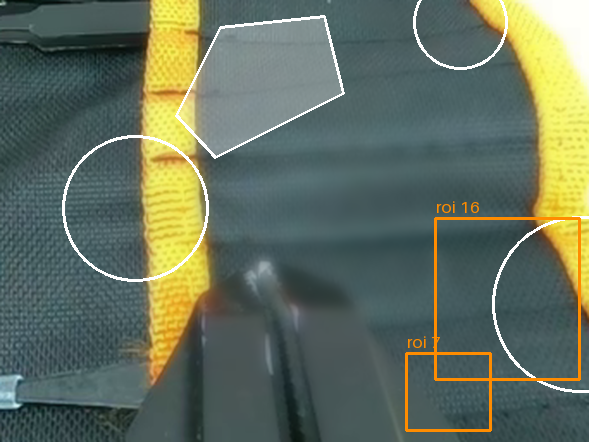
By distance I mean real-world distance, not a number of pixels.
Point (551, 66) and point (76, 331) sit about 4 inches from each other.
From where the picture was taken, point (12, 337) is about 4 inches away.
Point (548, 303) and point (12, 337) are 3 inches apart.
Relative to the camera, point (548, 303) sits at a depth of 4 inches.
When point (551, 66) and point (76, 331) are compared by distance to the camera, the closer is point (76, 331).
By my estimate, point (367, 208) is 5 inches from the camera.
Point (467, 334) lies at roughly 4 inches from the camera.
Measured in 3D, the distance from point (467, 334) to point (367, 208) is 1 inch.
